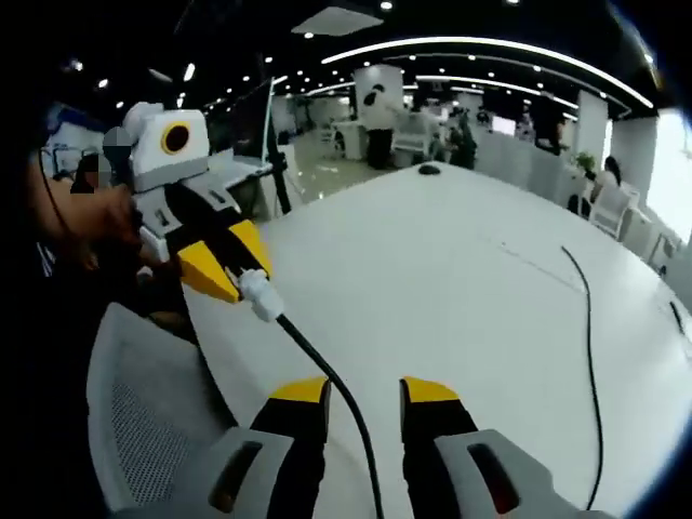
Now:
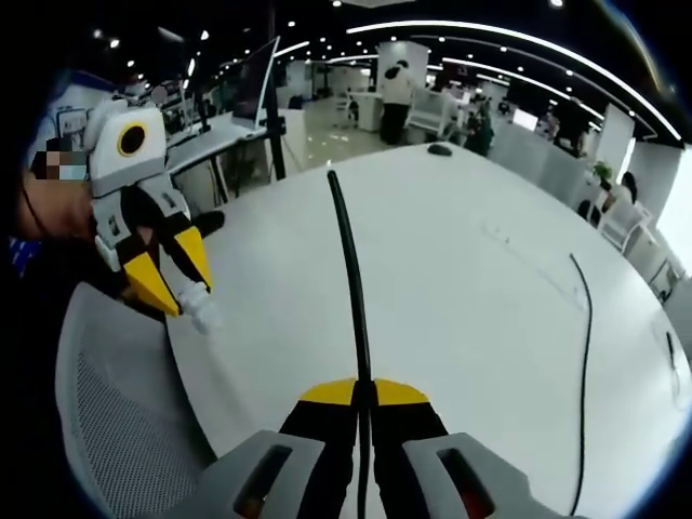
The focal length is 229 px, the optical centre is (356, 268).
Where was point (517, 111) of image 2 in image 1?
[495, 119]
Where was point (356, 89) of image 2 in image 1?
[338, 119]
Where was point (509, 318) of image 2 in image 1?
[514, 306]
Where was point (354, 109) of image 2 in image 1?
[339, 140]
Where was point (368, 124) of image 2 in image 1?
[355, 153]
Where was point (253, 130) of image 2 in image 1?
[260, 166]
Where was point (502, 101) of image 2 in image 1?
[479, 110]
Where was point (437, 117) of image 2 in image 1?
[420, 137]
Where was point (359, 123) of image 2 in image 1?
[346, 153]
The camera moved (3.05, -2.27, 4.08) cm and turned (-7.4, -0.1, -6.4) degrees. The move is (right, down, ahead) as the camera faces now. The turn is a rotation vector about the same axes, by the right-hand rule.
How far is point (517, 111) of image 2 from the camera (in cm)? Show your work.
Same point in image 1: (495, 119)
Lens distortion: too large to triangulate
Depth ≈ 204.2 cm
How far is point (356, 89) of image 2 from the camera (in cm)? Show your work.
Same point in image 1: (338, 119)
Lens distortion: too large to triangulate
Depth ≈ 410.8 cm
